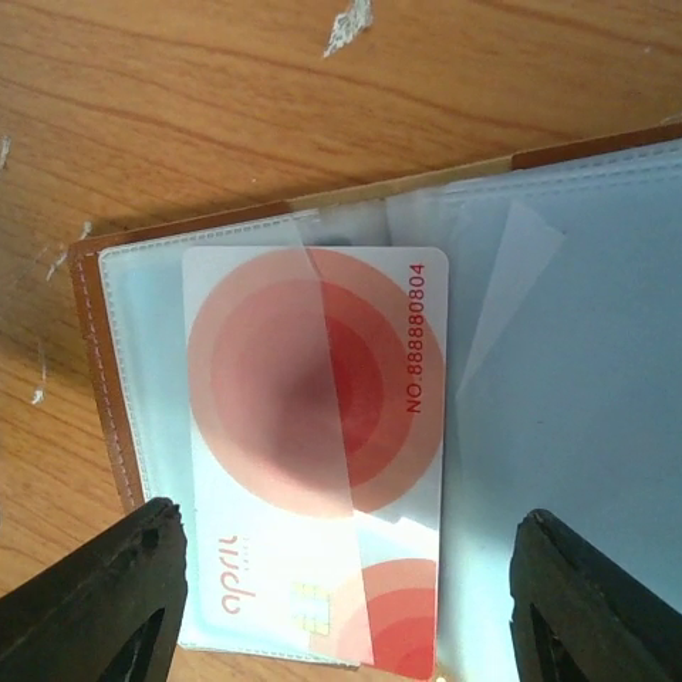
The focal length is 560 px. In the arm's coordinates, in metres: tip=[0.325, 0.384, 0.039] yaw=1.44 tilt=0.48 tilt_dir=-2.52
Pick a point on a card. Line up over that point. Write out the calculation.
Card: pixel (316, 344)
Spot straight below the gripper: (372, 504)
Offset right in the picture ≈ -0.010 m
Offset up in the picture ≈ 0.030 m
Picture right, in the arm's axes = (cos(yaw), sin(yaw)) = (cos(1.44), sin(1.44)) = (0.130, 0.991)
Picture up, in the arm's axes = (-sin(yaw), cos(yaw)) = (-0.991, 0.130)
Move = offset right × picture right + offset up × picture up = -0.010 × (0.130, 0.991) + 0.030 × (-0.991, 0.130) = (-0.031, -0.006) m
New position = tip + move = (0.325, 0.384) + (-0.031, -0.006) = (0.294, 0.378) m
Length of the move = √((-0.031)² + (-0.006)²) = 0.032 m
Lined up before moving (within 0.02 m)? 0.032 ≥ 0.02, so no
